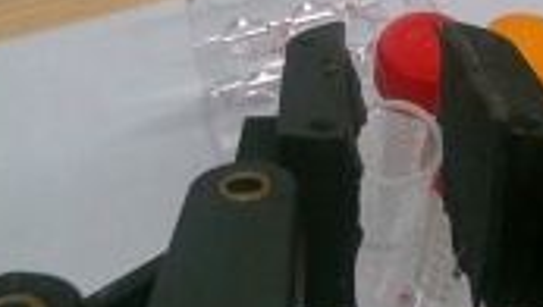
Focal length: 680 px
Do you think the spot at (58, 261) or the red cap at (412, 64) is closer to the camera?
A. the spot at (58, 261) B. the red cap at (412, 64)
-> B
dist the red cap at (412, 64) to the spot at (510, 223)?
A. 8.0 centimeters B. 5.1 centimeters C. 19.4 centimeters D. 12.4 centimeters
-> B
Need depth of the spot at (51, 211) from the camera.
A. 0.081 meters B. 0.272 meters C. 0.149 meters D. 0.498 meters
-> B
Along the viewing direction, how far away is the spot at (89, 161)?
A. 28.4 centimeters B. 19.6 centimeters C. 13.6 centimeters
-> A
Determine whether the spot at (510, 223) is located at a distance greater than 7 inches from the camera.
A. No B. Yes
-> A
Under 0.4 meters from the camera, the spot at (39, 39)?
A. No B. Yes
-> B
